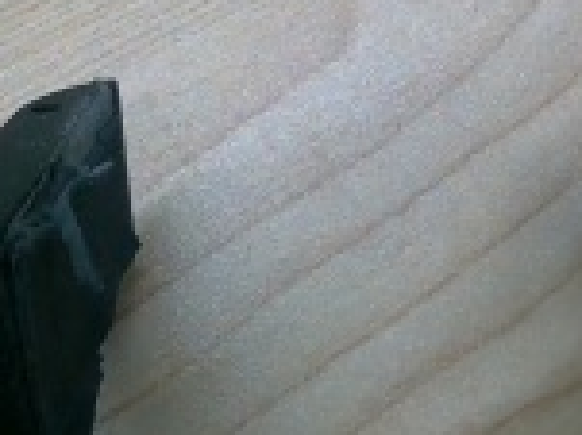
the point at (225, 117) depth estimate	5 inches
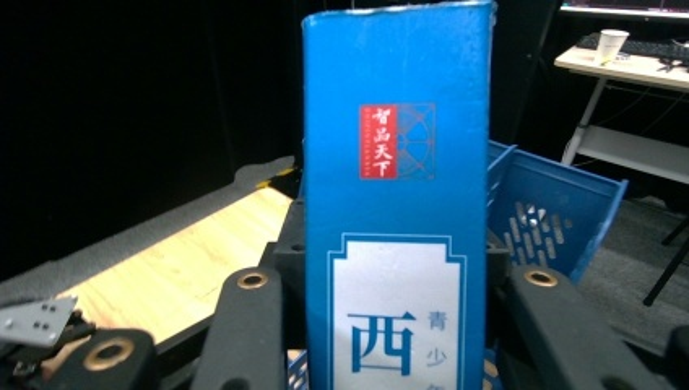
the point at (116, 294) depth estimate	20 inches
